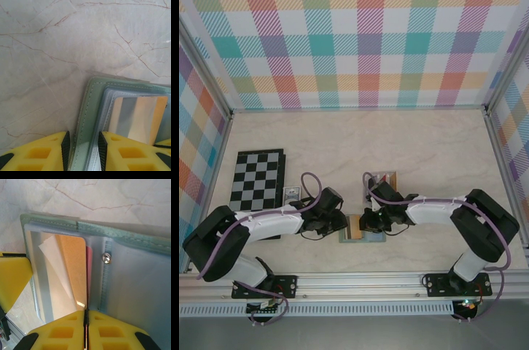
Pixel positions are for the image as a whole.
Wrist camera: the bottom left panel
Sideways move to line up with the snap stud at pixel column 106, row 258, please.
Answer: 1 cm to the right or so.
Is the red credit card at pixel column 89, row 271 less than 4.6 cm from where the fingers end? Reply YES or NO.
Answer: YES.
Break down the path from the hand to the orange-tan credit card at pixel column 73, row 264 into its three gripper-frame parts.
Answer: It needs 1 cm to the left, 3 cm up and 1 cm forward.
